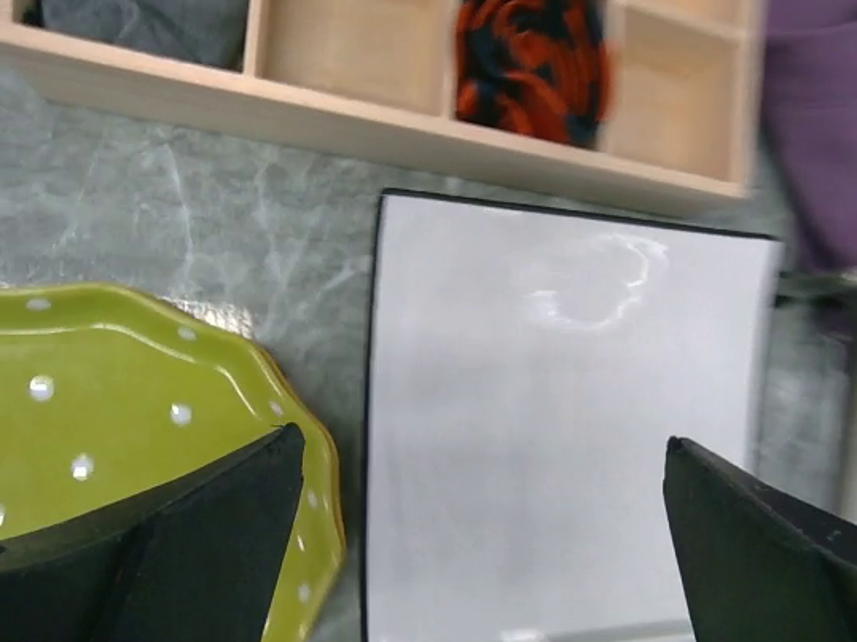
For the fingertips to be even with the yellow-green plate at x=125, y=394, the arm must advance 6.4 centimeters.
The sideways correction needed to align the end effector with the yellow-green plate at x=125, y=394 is 14.4 centimeters left.
